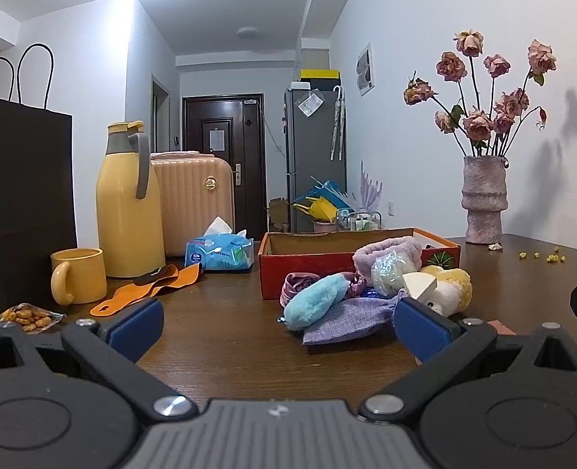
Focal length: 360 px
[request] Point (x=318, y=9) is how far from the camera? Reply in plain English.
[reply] 3.0 m or so.
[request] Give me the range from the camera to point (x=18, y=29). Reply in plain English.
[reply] It's roughly 2.5 m from the lens.
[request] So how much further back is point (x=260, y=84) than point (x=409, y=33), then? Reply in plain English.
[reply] Roughly 3.2 m.
